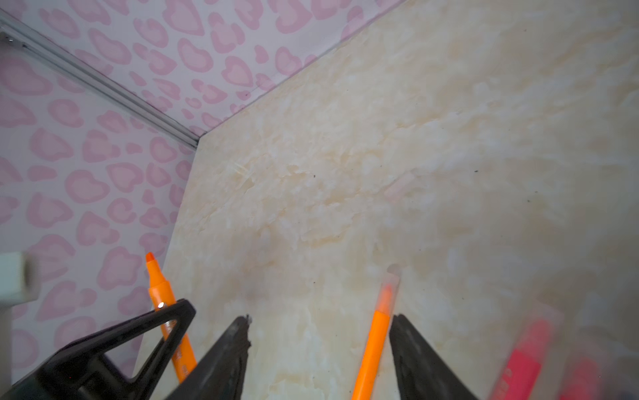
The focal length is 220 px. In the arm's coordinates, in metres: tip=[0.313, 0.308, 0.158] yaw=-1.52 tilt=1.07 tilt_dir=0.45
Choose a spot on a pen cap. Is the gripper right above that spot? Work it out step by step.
Pen cap: at (387, 296)
Where the gripper would land: (411, 325)
Gap right in the image ≈ -0.016 m
Gap up in the image ≈ 0.024 m
Image right, in the arm's axes = (cos(yaw), sin(yaw)) = (cos(-1.52), sin(-1.52)) = (0.051, -0.999)
Image up, in the arm's axes = (-sin(yaw), cos(yaw)) = (0.999, 0.051)
Move = gap right × image right + gap up × image up = -0.016 × (0.051, -0.999) + 0.024 × (0.999, 0.051) = (0.023, 0.017) m
New position = tip + move = (0.313, 0.308) + (0.023, 0.017) = (0.336, 0.325) m
Length of the move = √(0.023² + 0.017²) = 0.029 m
Lined up (within 0.02 m)? 0.029 ≥ 0.02, so no
